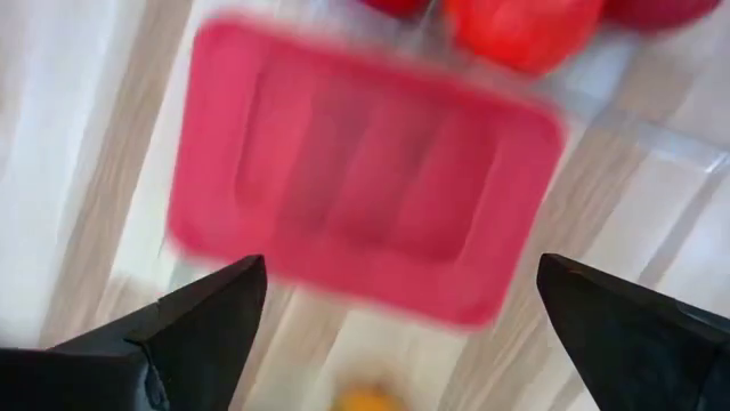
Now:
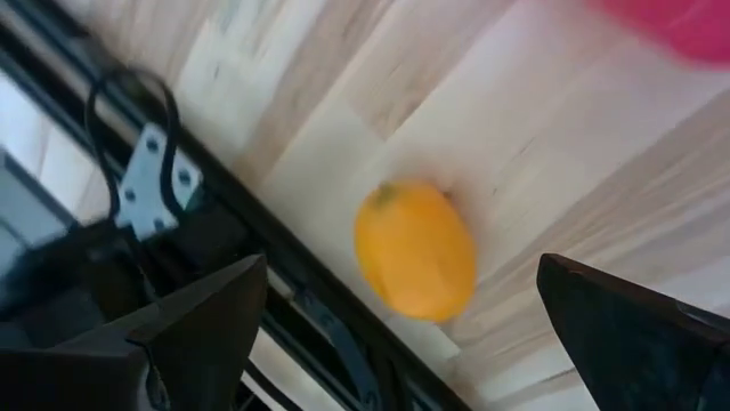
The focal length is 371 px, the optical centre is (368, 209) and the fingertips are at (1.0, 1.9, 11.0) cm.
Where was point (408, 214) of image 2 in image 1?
out of view
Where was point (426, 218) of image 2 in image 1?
out of view
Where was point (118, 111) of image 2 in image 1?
out of view
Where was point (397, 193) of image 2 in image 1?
[344, 405]
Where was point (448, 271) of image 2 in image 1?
out of view
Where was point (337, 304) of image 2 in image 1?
out of view
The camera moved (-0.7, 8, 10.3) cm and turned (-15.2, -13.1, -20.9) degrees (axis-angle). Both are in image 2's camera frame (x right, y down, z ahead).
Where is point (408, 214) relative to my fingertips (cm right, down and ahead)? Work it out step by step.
Match in image 1: out of view, so can't triangulate
Estimated depth ≈ 17.6 cm
Right of the camera = (x − centre x) × depth / focal length = (408 − 368) × 17.6 / 371 = 1.9 cm
Down from the camera = (y − centre y) × depth / focal length = (214 − 209) × 17.6 / 371 = 0.2 cm
Offset = (right, down, depth) − fingertips = (1.9, 0.2, 17.6) − (1.0, 1.9, 11.0) = (0.9, -1.7, 6.6) cm
Between the fingers? no
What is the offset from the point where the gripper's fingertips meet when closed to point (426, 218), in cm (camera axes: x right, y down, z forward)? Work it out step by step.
Match in image 1: out of view, so can't triangulate
Estimated depth ≈ 17.5 cm
Right of the camera = (x − centre x) × depth / focal length = (426 − 368) × 17.5 / 371 = 2.7 cm
Down from the camera = (y − centre y) × depth / focal length = (218 − 209) × 17.5 / 371 = 0.4 cm
Offset = (right, down, depth) − fingertips = (2.7, 0.4, 17.5) − (1.0, 1.9, 11.0) = (1.7, -1.5, 6.5) cm
Between the fingers? no
